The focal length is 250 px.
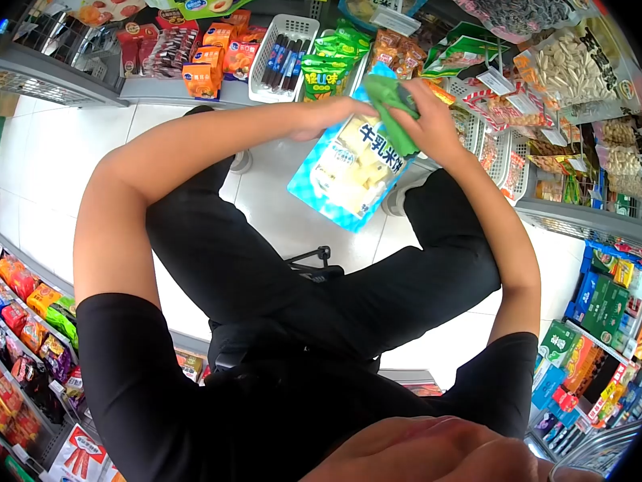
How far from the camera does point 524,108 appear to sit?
0.268 metres

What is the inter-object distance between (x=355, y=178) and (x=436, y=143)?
0.138 m

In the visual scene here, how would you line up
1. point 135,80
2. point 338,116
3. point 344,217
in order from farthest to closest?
point 135,80, point 344,217, point 338,116

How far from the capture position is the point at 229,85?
566mm

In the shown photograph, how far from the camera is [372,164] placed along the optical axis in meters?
0.368

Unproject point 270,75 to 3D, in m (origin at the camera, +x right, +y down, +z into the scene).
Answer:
(-0.137, -0.467, 0.571)

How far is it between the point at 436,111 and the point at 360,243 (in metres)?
0.609

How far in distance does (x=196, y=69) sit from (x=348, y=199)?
0.506 m

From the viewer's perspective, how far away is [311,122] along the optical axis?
0.297 meters

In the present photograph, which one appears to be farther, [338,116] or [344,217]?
[344,217]

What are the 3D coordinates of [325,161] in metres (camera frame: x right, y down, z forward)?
(0.007, -0.117, 0.351)

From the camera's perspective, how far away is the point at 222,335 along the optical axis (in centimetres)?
41.7

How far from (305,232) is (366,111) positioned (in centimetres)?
54.6

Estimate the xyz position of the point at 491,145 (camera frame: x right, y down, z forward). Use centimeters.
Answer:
(57.5, -31.9, 63.2)

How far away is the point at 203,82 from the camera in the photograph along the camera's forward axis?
18.99 inches

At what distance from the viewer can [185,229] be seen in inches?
10.91

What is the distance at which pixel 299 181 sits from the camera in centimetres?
35.9

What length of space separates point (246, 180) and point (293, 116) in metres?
0.531

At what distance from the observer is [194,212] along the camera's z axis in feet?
0.907

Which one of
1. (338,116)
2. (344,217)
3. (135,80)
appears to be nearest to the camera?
(338,116)

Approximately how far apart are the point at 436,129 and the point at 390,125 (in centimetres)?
7.8

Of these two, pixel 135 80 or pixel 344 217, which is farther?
pixel 135 80
